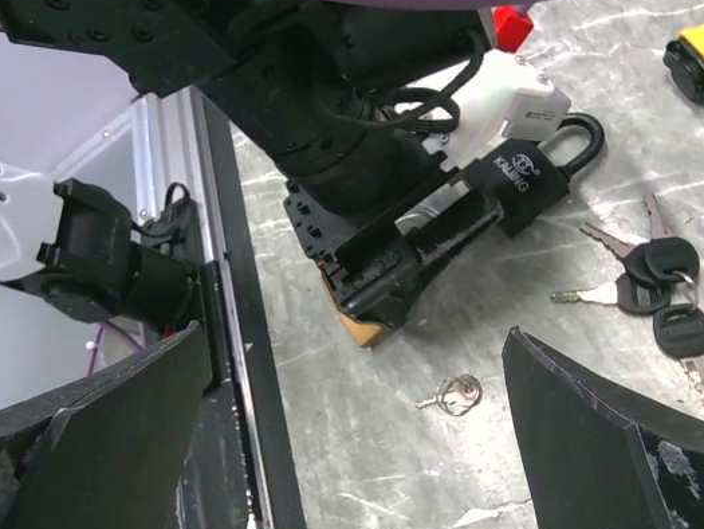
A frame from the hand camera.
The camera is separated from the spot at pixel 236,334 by 44.6 cm.
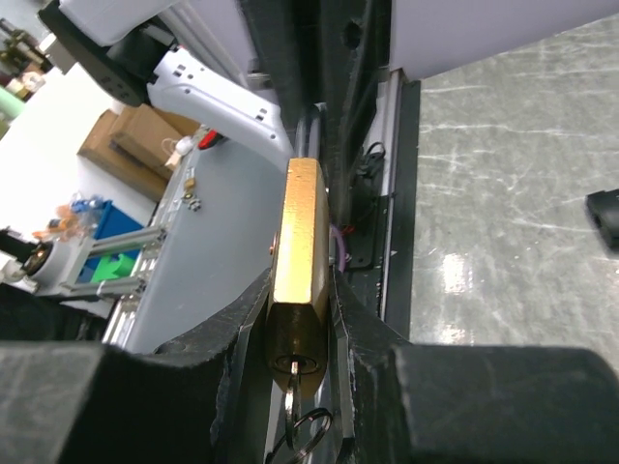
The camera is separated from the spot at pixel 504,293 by 40.4 cm.
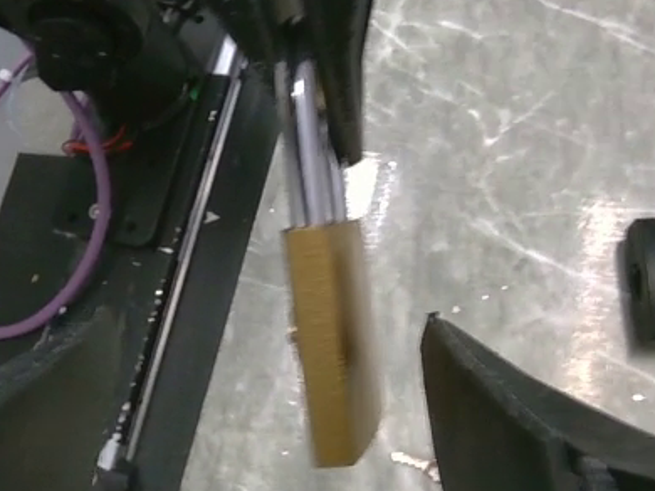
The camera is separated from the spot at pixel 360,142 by 18.1 cm.
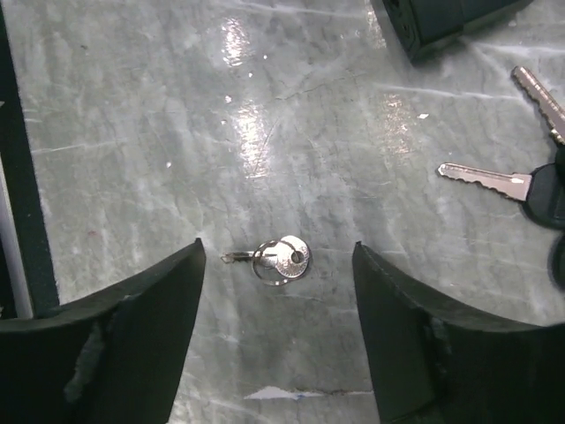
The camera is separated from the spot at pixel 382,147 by 15.5 cm.
